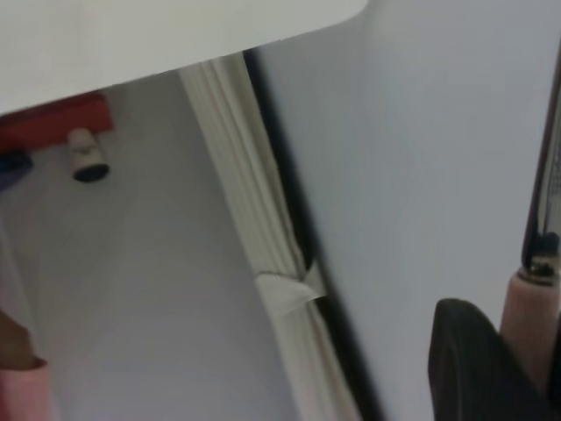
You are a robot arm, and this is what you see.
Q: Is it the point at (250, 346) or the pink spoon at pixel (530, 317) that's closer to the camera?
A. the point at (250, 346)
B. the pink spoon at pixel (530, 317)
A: B
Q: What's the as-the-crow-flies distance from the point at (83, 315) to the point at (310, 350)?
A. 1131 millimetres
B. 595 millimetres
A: B
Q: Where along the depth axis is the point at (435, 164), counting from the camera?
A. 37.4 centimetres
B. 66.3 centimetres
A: B
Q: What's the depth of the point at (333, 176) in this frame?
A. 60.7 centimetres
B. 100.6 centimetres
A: B
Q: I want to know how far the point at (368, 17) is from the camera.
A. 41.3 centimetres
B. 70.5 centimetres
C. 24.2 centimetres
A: B
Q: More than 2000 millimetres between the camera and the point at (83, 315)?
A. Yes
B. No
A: B
